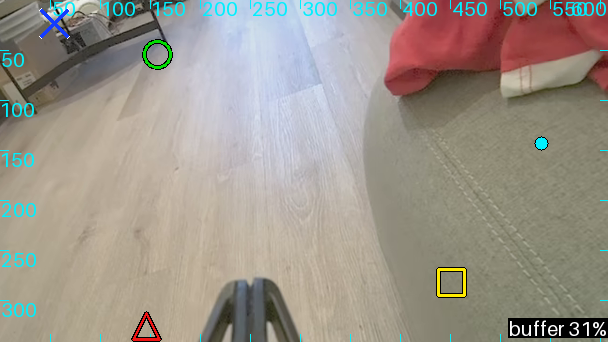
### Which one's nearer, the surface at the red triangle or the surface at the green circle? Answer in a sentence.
Pretty sure it's the surface at the red triangle.

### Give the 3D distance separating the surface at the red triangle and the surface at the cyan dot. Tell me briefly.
0.70 m

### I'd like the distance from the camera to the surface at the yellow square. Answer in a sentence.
Its depth is about 0.29 m.

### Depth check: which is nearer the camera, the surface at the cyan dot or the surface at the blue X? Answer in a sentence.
The surface at the cyan dot is closest.

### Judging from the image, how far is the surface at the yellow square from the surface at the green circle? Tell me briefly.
About 2.19 m, straight-line.

